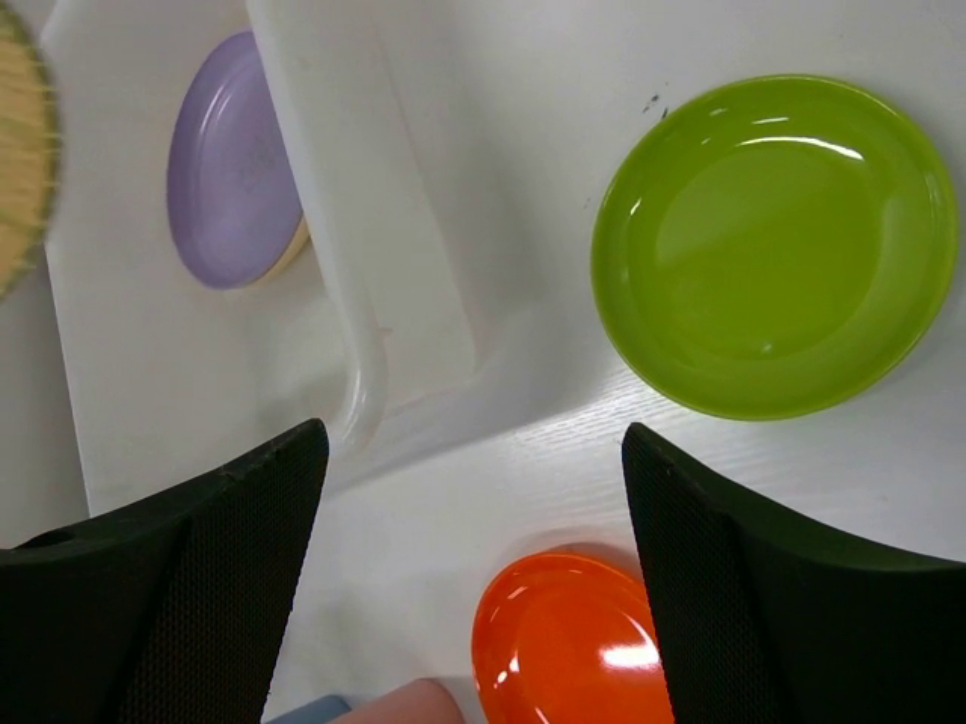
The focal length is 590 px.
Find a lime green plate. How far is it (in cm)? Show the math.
Position in the image: (773, 255)
Opposite edges: (774, 77), (774, 418)
Apparent size = 418 - 77 = 341 px
Physical size ~ 14.8 cm
Depth = focal length * physical size / apparent size = 590 * 14.8 / 341 = 25.6 cm
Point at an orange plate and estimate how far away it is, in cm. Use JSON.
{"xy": [565, 652], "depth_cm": 33.6}
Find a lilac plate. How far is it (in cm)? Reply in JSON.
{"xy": [233, 196], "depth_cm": 49.2}
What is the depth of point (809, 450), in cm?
26.5
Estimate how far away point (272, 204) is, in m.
0.463
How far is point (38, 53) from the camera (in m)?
0.292
